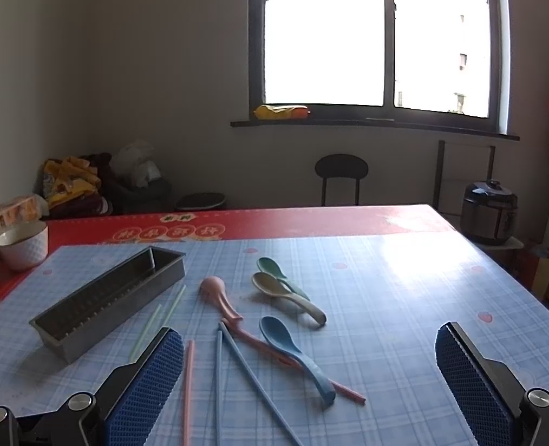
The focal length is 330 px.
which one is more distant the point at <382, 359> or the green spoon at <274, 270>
the green spoon at <274, 270>

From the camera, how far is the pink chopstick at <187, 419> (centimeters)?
approx. 28.5 cm

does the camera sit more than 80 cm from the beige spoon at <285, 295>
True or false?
false

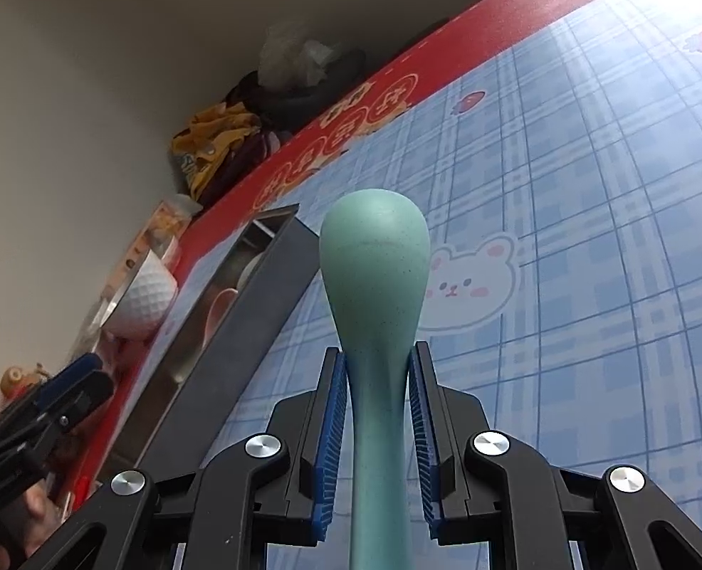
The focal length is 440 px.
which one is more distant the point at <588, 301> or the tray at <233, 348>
the tray at <233, 348>

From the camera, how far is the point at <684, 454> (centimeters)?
approx. 8.3 cm

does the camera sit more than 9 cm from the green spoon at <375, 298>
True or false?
true

